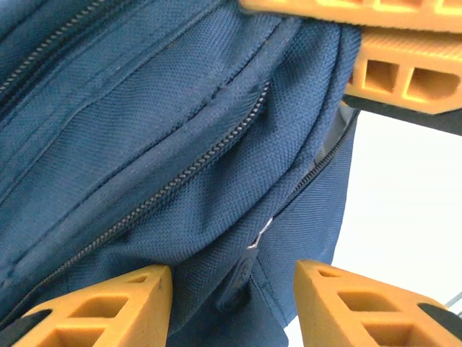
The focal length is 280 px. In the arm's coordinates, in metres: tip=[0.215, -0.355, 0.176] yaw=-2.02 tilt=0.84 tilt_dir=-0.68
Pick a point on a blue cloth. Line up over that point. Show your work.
Blue cloth: at (132, 101)
Where the gripper would land: (234, 278)
Offset right in the image ≈ -0.034 m
Offset up in the image ≈ 0.040 m
Image right, in the arm's axes = (cos(yaw), sin(yaw)) = (cos(-2.02), sin(-2.02)) = (-0.434, -0.901)
Image up, in the arm's axes = (-sin(yaw), cos(yaw)) = (0.901, -0.434)
Move = offset right × image right + offset up × image up = -0.034 × (-0.434, -0.901) + 0.040 × (0.901, -0.434) = (0.051, 0.013) m
Goal = tip + move = (0.215, -0.355) + (0.051, 0.013) = (0.266, -0.342) m
Distance to move = √(0.051² + 0.013²) = 0.053 m
Already lined up (within 0.02 m)? 0.053 ≥ 0.02, so no
